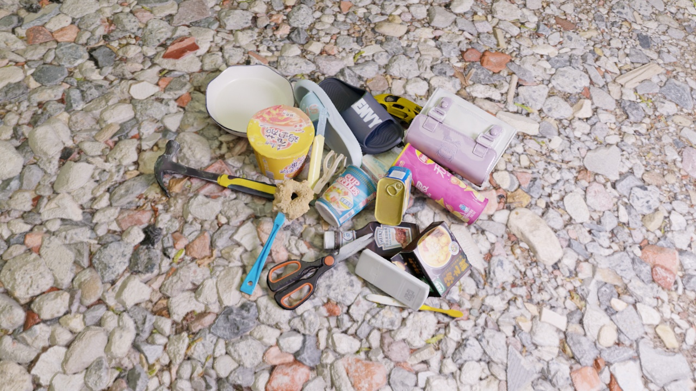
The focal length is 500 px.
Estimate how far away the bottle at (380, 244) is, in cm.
101.3
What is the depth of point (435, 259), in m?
0.949
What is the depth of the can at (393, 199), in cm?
101.9
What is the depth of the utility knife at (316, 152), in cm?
105.1
